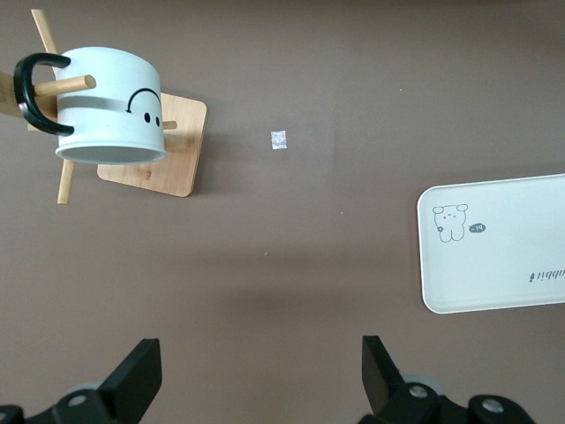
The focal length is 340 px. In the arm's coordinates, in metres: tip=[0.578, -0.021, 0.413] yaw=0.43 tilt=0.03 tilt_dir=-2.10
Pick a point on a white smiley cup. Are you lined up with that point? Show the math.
White smiley cup: pixel (110, 123)
Going straight down, the gripper lands at: (286, 226)
Error right in the image ≈ -0.136 m
Error up in the image ≈ 0.130 m
Image right, in the arm's axes = (cos(yaw), sin(yaw)) = (cos(0.43), sin(0.43)) = (0.909, 0.417)
Image up, in the arm's axes = (-sin(yaw), cos(yaw)) = (-0.417, 0.909)
Move = error right * image right + error up * image up = -0.136 * (0.909, 0.417) + 0.130 * (-0.417, 0.909) = (-0.178, 0.061) m
Goal = tip + move = (0.578, -0.021) + (-0.178, 0.061) = (0.400, 0.040) m
Length of the move = sqrt((-0.178)^2 + 0.061^2) = 0.188 m
Lined up (within 0.02 m)? 0.188 >= 0.02, so no
